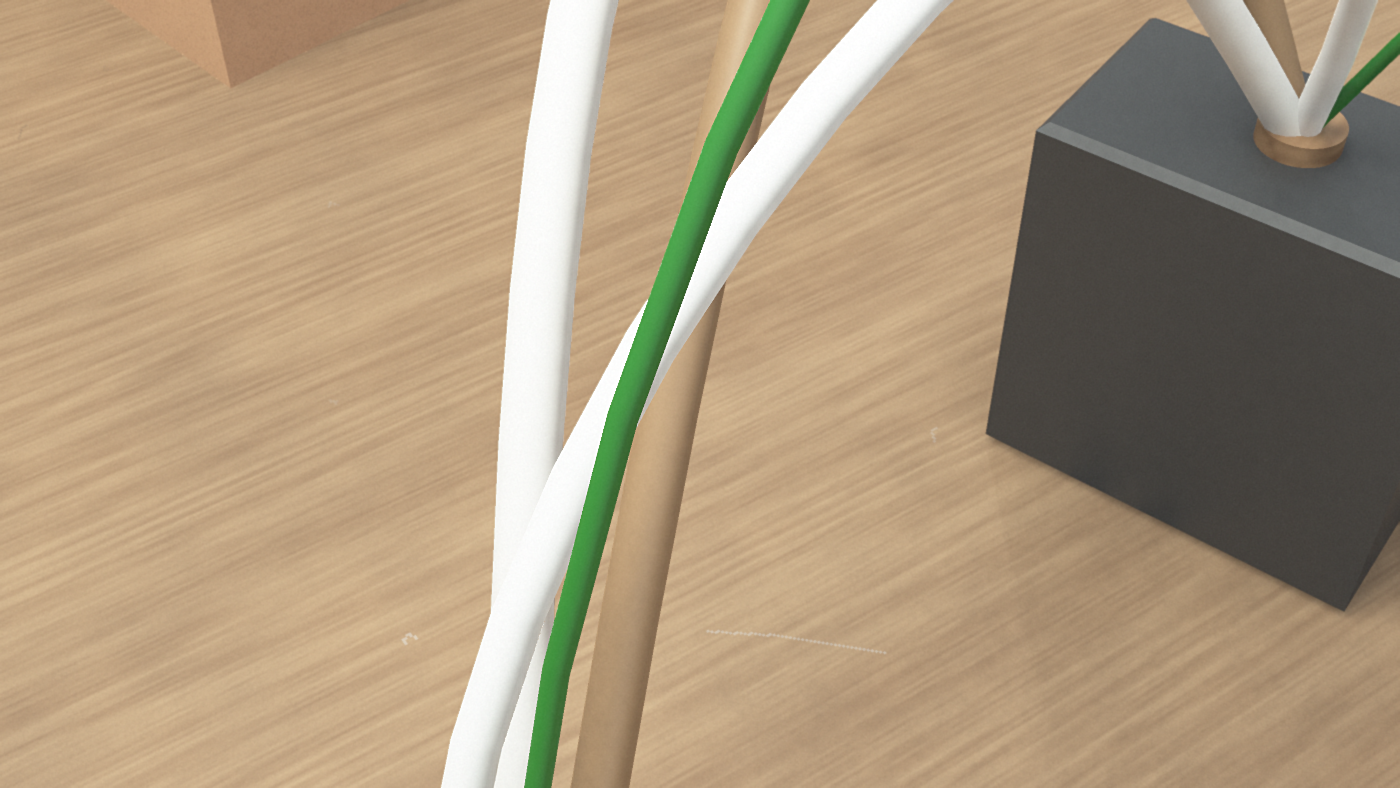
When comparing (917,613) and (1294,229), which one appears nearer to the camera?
(1294,229)

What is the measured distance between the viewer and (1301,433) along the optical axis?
14.98 inches

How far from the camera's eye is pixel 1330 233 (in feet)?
1.15

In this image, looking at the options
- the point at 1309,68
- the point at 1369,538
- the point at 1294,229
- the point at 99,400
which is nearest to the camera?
the point at 1294,229

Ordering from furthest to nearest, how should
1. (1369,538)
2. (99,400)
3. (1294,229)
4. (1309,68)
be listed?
(1309,68), (99,400), (1369,538), (1294,229)

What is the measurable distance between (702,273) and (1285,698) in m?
0.24

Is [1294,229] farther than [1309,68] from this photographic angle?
No

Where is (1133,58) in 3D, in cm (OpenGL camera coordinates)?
(9.8, 7.6, -39.3)

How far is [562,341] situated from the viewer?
0.23 m

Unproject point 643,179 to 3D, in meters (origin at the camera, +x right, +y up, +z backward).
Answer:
(-0.017, 0.064, -0.521)

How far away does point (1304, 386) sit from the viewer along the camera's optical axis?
0.37 metres

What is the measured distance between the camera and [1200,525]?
0.42 m

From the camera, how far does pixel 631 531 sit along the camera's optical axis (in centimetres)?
23.8

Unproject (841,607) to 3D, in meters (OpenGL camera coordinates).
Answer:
(0.033, -0.050, -0.407)

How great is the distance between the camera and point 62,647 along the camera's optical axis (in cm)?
39.9

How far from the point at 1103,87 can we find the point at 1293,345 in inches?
2.76

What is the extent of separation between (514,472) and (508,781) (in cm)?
4.4

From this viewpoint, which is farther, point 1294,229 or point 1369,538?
point 1369,538

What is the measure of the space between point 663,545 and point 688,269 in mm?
76

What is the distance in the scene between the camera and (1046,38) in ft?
1.89

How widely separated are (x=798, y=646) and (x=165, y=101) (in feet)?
0.94

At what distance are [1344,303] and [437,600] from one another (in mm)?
211

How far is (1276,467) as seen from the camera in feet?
1.28
